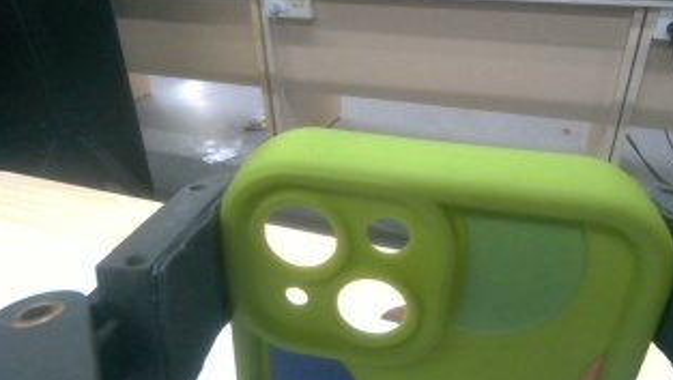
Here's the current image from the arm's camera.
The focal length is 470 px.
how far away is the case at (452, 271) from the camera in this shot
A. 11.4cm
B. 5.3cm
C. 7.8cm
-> C.
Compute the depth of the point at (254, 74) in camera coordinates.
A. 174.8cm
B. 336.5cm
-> A.
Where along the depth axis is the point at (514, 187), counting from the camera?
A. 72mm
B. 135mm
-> A.
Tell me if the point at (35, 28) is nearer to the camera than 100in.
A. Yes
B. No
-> A.
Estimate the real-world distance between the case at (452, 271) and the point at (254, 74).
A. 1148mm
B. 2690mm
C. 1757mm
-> C.
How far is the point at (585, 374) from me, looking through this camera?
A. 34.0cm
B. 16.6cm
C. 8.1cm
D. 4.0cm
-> C.
